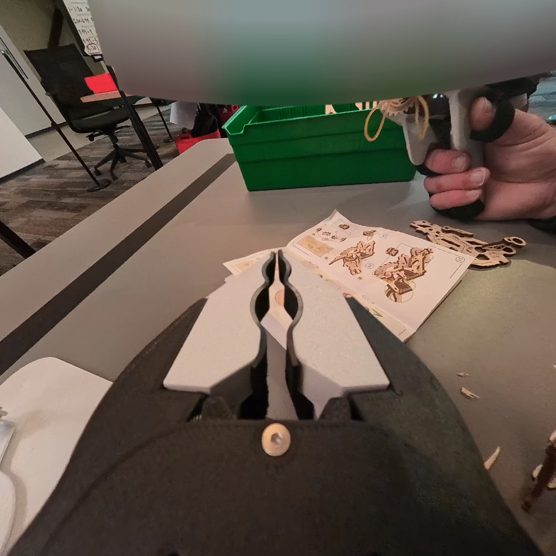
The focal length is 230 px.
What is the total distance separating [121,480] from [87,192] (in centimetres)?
324.6

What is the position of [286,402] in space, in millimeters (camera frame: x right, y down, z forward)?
(6, 90, 169)

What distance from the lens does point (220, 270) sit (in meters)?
0.28

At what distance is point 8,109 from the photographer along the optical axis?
352.3 centimetres

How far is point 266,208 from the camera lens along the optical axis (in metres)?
0.36

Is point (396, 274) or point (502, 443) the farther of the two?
point (396, 274)

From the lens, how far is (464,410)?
5.92 inches

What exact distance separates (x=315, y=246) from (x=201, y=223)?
7.40 inches

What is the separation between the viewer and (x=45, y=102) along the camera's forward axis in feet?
14.47

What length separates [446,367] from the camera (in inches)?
6.68

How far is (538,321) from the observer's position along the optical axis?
0.18 m

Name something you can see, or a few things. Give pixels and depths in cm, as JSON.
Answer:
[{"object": "printed instruction sheet", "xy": [376, 271], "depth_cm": 23.0}, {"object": "grey table", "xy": [180, 240], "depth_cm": 33.4}, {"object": "green plastic bin", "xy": [316, 150], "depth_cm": 33.5}]

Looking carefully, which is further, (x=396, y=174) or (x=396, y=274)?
(x=396, y=174)

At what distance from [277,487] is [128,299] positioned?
0.28m

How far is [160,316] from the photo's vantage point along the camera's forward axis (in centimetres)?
24.2

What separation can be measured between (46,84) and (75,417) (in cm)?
343.7

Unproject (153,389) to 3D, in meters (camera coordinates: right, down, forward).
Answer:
(-0.033, 0.030, 0.063)

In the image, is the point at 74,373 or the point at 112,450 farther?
the point at 74,373
